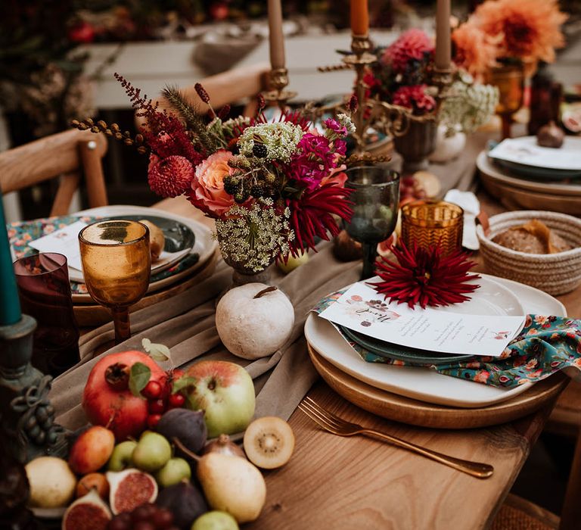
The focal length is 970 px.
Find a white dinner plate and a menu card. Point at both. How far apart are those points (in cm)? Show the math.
White dinner plate: pixel (425, 376), depth ~ 112.4 cm
Menu card: pixel (422, 324), depth ~ 119.7 cm
Offset across the image ~ 5.6 cm
Depth offset = 119.7 - 112.4 = 7.3 cm
Straight-line distance = sqrt(offset across the image**2 + depth offset**2) = sqrt(5.6**2 + 7.3**2) = 9.2 cm
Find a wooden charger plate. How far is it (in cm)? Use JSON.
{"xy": [436, 411], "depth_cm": 106.9}
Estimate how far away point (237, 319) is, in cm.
118.8
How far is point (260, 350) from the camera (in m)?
1.205
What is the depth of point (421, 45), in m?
1.661
